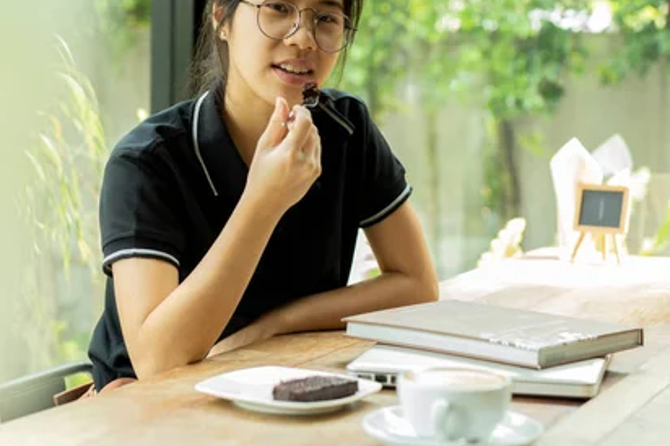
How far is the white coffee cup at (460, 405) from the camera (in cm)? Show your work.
Opposite edges: (396, 392), (510, 397)
Actual size: about 9.5 cm
Size in the image = sqrt((510 - 396)^2 + (397 - 392)^2) = 114 px
Focal length: about 1160 px
Distance from the camera = focal length * actual size / size in the image = 1160 * 9.5 / 114 = 96.7 cm
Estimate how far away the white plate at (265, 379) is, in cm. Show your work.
Opposite edges: (199, 381), (372, 395)
Actual size: about 17.8 cm
Size in the image = sqrt((372 - 199)^2 + (395 - 381)^2) = 174 px
Distance from the camera = focal length * actual size / size in the image = 1160 * 17.8 / 174 = 118.7 cm
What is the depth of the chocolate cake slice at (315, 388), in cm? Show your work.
Opposite edges: (272, 390), (358, 386)
Actual size: about 8.6 cm
Size in the image = sqrt((358 - 272)^2 + (390 - 386)^2) = 86 px
Distance from the camera = focal length * actual size / size in the image = 1160 * 8.6 / 86 = 116.0 cm
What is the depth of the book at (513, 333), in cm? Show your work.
Opposite edges: (361, 314), (617, 352)
Actual size: about 30.2 cm
Size in the image = sqrt((617 - 361)^2 + (352 - 314)^2) = 259 px
Distance from the camera = focal length * actual size / size in the image = 1160 * 30.2 / 259 = 135.3 cm
